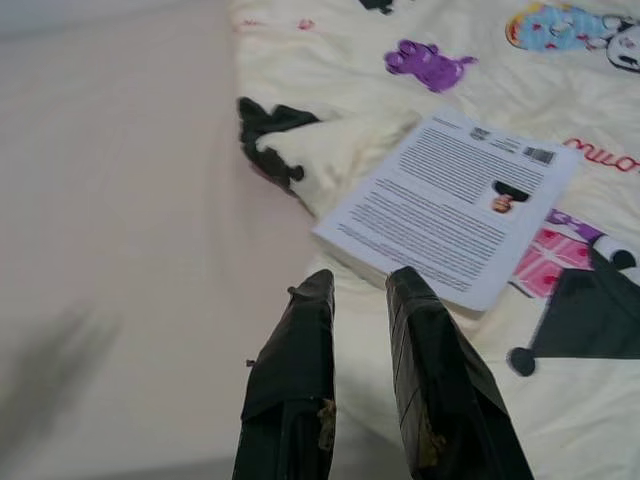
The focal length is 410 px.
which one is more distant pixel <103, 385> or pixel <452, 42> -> pixel <452, 42>
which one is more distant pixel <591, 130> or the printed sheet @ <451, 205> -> pixel <591, 130>
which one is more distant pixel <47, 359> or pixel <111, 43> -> pixel <111, 43>
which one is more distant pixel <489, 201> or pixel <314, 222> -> pixel <314, 222>
